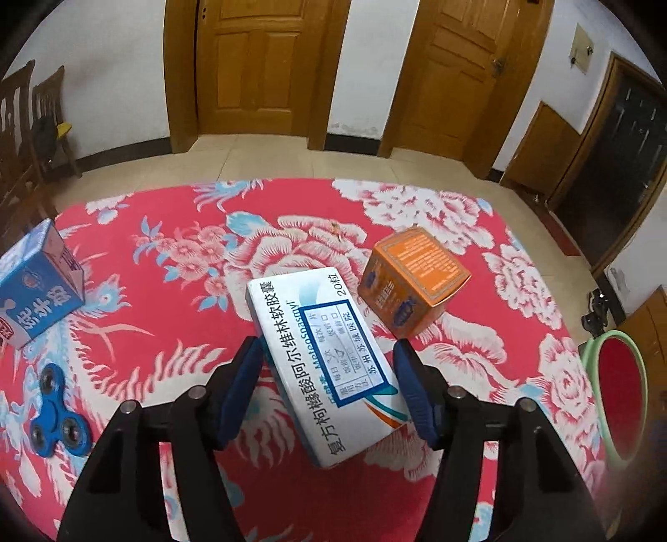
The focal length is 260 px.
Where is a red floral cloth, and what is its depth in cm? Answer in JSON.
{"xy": [170, 260], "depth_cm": 16.6}
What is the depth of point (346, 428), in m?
0.088
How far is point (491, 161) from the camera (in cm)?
156.0
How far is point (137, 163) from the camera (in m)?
1.204
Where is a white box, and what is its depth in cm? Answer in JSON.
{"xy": [334, 377], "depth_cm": 10.0}
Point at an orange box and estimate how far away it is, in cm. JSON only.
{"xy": [411, 273], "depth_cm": 13.0}
